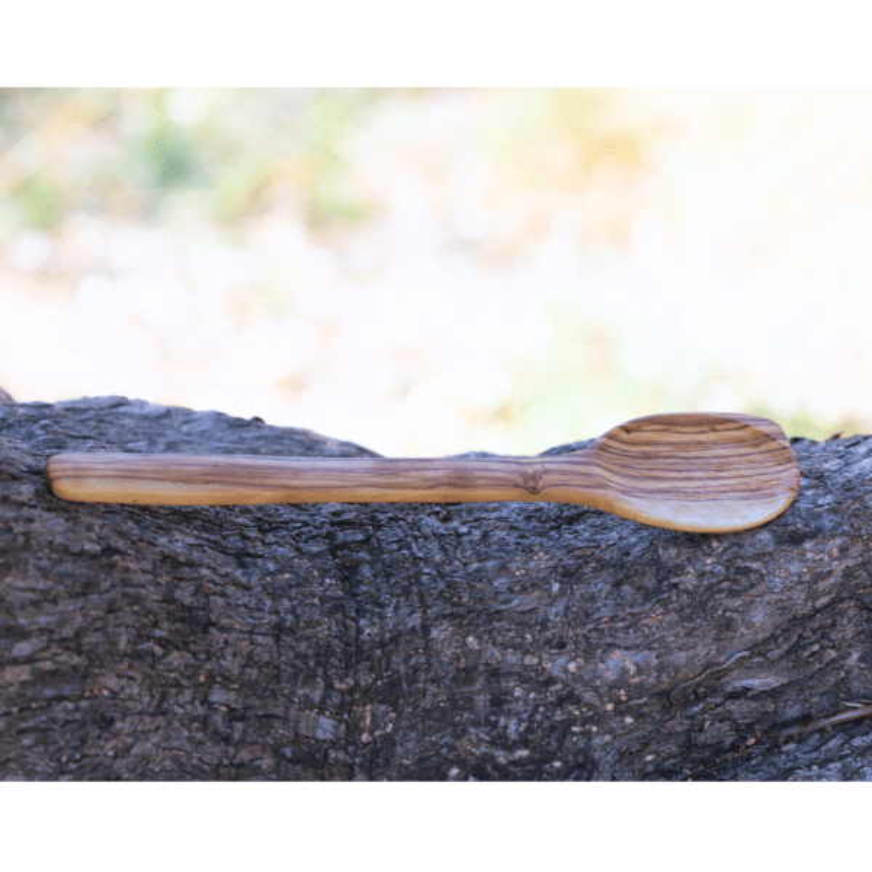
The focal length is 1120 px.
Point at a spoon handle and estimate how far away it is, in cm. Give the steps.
Pixel: (317, 477)
Edges: (51, 477), (600, 481)
Size in pixels = √((600 - 51)² + (481 - 477)²) = 549 px
True size ≈ 21.5 cm
Distance = focal length · true size / size in pixels = 1120 · 21.5 / 549 = 43.9 cm
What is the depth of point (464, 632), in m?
0.425
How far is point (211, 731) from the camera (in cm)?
40.0
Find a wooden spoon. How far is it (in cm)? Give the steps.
Pixel: (593, 477)
Edges: (53, 483), (797, 471)
Size in pixels = √((797 - 53)² + (483 - 471)²) = 744 px
True size ≈ 29.9 cm
Distance = focal length · true size / size in pixels = 1120 · 29.9 / 744 = 45.0 cm
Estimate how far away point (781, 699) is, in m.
0.420
